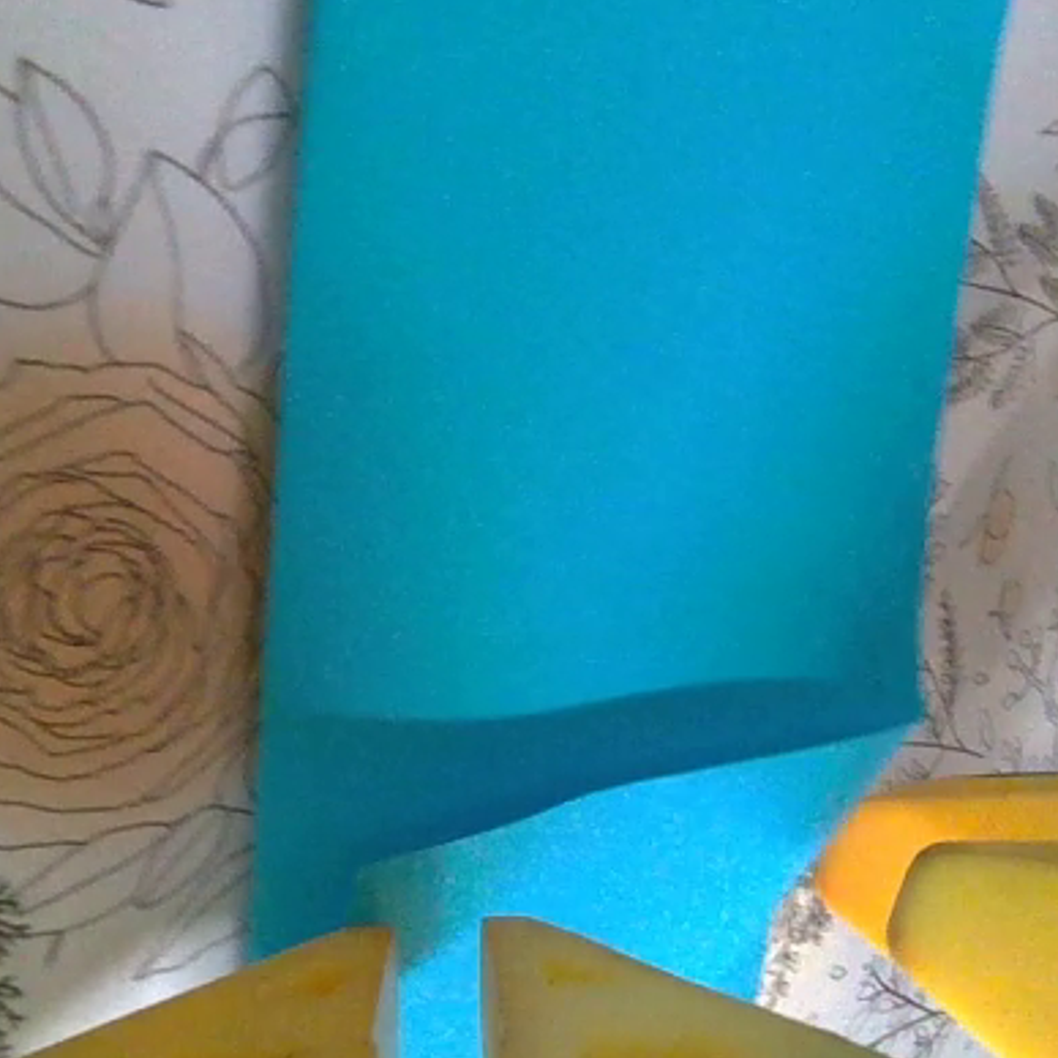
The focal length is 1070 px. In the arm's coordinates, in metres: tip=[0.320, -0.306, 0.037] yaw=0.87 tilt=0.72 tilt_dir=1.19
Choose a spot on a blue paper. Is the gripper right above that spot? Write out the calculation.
Blue paper: pixel (639, 186)
Spot straight below the gripper: (337, 901)
Gap right in the image ≈ 0.039 m
Gap up in the image ≈ 0.069 m
Image right, in the arm's axes = (cos(yaw), sin(yaw)) = (cos(0.87), sin(0.87)) = (0.645, 0.764)
Image up, in the arm's axes = (-sin(yaw), cos(yaw)) = (-0.764, 0.645)
Move = gap right × image right + gap up × image up = 0.039 × (0.645, 0.764) + 0.069 × (-0.764, 0.645) = (-0.028, 0.074) m
Target = tip + move = (0.320, -0.306) + (-0.028, 0.074) = (0.292, -0.232) m
Length of the move = √((-0.028)² + 0.074²) = 0.079 m
Lined up (within 0.02 m)? 0.079 ≥ 0.02, so no
